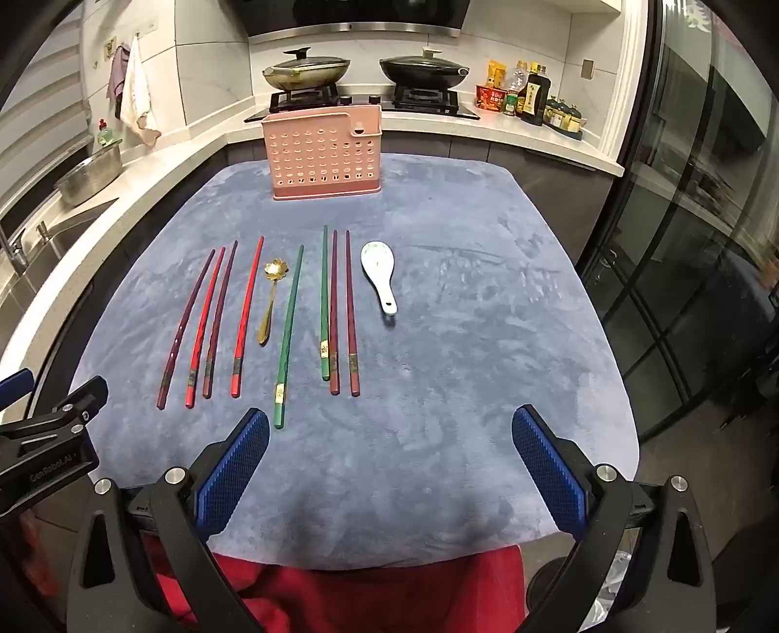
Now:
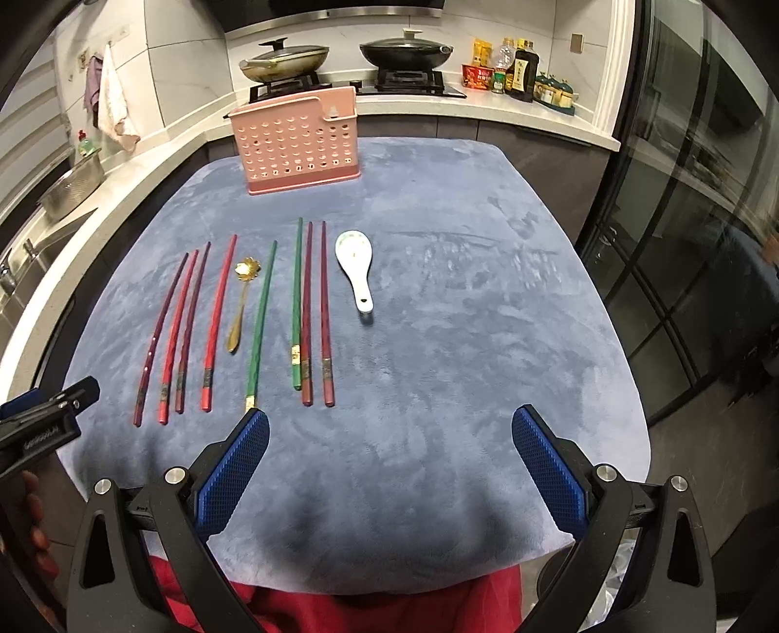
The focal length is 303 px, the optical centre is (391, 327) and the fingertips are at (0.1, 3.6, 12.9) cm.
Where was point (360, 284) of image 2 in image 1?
[385, 289]
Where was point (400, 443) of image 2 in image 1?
[418, 431]
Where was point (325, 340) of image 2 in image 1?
[351, 338]
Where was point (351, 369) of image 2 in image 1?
[375, 364]
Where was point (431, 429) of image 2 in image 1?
[446, 419]
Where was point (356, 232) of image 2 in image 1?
[380, 242]
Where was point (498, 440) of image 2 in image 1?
[504, 432]
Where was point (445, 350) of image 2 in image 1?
[458, 352]
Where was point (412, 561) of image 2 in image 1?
[426, 536]
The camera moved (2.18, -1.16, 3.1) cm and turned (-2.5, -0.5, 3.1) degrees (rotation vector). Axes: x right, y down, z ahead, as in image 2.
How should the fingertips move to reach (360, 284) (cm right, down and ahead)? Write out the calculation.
Same point in image 1: (385, 289)
Lens distortion: small
With the camera's turn undone = (385, 289) rotated by (2.5, 0.5, -3.1) degrees = (385, 276)
Disparity in x = 385 - 360 = 25 px
Pixels from centre = 385 - 391 = -6 px
Depth = (focal length · move right - pixels from centre · move ahead) / disparity = (303 · 2.18 - (-6) · 3.1) / 25 = (660.54 - (-18.6)) / 25 = 679.14 / 25 = 27.2 cm
Right of the camera = (x - centre x) · depth / focal length = (360 - 391) · 27.2 / 303 = -2.8 cm
Down from the camera = (y - centre y) · depth / focal length = (284 - 327) · 27.2 / 303 = -3.9 cm
From the fingertips = (right, down, depth) - fingertips = (-2.8, -3.9, 27.2) - (0.1, 3.6, 12.9) = (-2.9, -7.5, 14.3) cm
Would closing now pinch that exact spot? no
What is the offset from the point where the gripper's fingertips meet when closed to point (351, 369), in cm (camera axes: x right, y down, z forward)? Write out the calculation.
Same point in image 1: (375, 364)
Lens distortion: small
With the camera's turn undone = (375, 364) rotated by (2.5, 0.5, -3.1) degrees = (379, 351)
Disparity in x = 379 - 351 = 28 px
Pixels from centre = 379 - 391 = -12 px
Depth = (focal length · move right - pixels from centre · move ahead) / disparity = (303 · 2.18 - (-12) · 3.1) / 28 = (660.54 - (-37.2)) / 28 = 697.74 / 28 = 24.9 cm
Right of the camera = (x - centre x) · depth / focal length = (351 - 391) · 24.9 / 303 = -3.3 cm
Down from the camera = (y - centre y) · depth / focal length = (369 - 327) · 24.9 / 303 = 3.5 cm
From the fingertips = (right, down, depth) - fingertips = (-3.3, 3.5, 24.9) - (0.1, 3.6, 12.9) = (-3.4, -0.1, 12.0) cm
Would closing now pinch that exact spot? no
